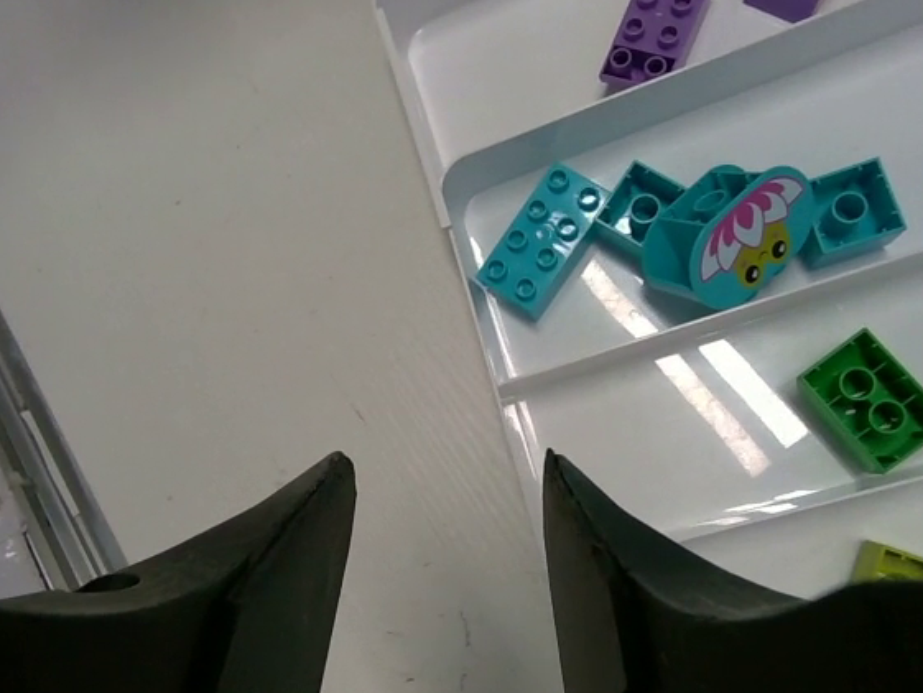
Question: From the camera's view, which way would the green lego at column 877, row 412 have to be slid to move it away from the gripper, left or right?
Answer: Right

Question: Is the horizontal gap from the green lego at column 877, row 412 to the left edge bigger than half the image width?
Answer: Yes

